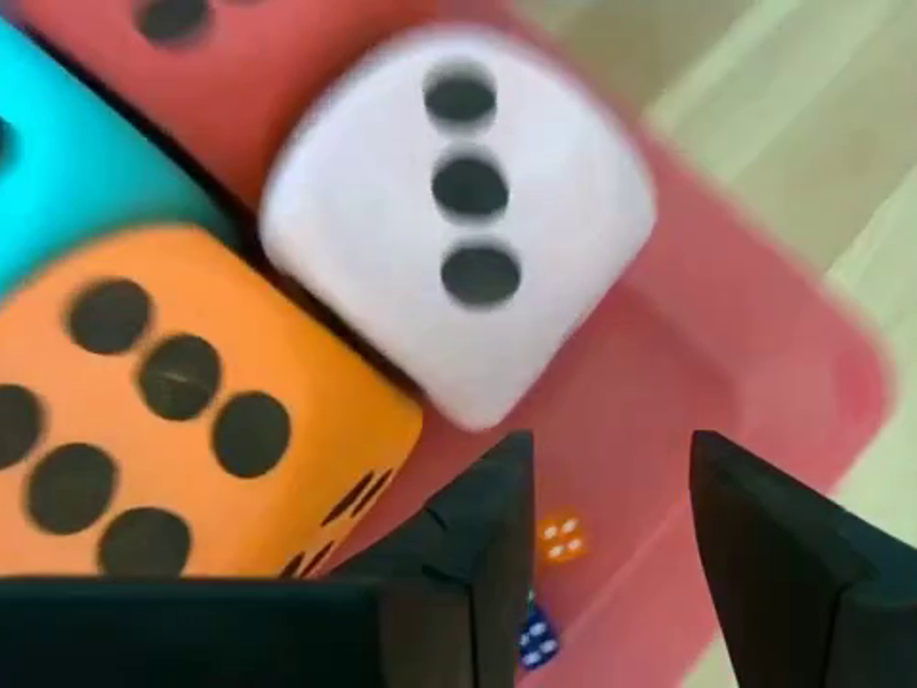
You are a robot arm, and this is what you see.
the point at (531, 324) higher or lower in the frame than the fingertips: Higher.
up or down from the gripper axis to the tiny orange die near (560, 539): Down.
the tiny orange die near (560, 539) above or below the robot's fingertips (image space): Below.
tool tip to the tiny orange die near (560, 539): 10.0 centimeters.
